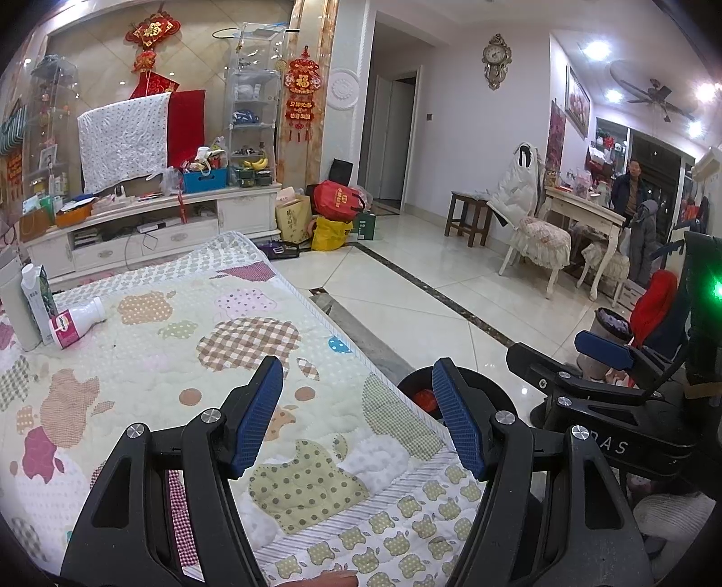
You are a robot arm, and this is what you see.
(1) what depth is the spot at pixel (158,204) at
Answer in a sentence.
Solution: The spot at pixel (158,204) appears at a camera distance of 52.6 inches.
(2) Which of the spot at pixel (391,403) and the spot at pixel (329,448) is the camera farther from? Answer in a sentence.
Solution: Depth comparison of the spot at pixel (391,403) and the spot at pixel (329,448): the farther is the spot at pixel (391,403).
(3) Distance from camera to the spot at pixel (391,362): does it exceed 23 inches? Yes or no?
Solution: Yes.
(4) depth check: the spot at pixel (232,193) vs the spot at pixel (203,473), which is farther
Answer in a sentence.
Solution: Of the spot at pixel (232,193) and the spot at pixel (203,473), the one farther from the camera is the spot at pixel (232,193).
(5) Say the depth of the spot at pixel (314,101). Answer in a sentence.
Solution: Relative to the camera, the spot at pixel (314,101) sits at a depth of 71.3 inches.
